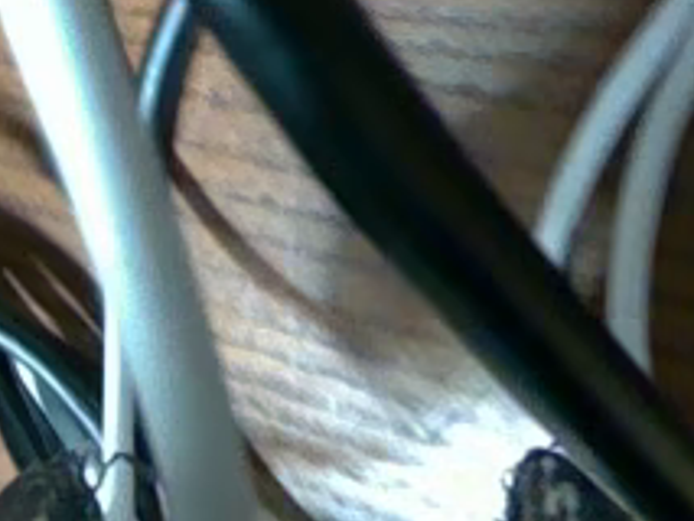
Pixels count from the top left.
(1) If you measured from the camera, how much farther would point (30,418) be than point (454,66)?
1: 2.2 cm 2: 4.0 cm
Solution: 2
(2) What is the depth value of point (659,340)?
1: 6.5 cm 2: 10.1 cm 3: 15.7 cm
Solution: 2
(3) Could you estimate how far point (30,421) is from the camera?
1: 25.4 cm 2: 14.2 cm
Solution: 2
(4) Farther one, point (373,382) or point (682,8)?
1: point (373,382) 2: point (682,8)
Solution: 1
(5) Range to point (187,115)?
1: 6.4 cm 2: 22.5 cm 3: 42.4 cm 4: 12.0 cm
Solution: 4
